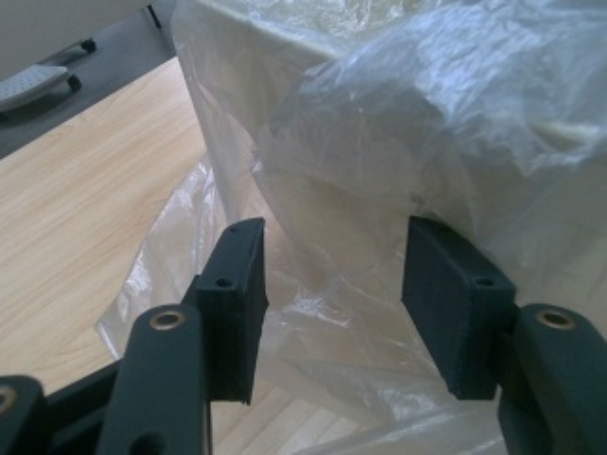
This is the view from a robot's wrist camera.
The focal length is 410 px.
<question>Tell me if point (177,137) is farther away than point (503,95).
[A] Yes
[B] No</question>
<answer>[A] Yes</answer>
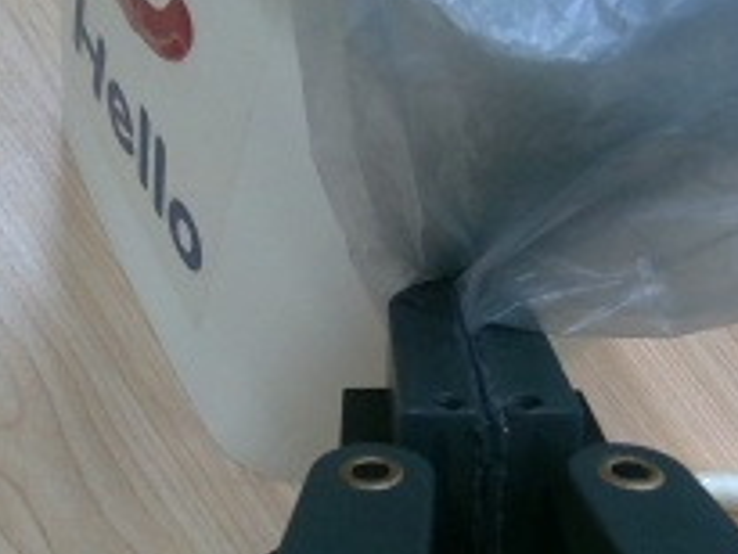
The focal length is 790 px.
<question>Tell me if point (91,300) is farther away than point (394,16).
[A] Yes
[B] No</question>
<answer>[A] Yes</answer>
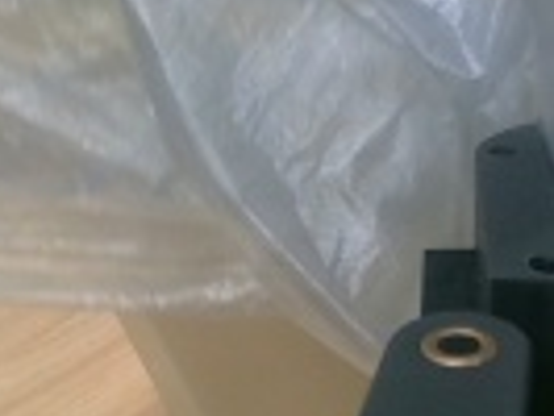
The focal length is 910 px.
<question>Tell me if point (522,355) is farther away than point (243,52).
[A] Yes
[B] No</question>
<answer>[B] No</answer>
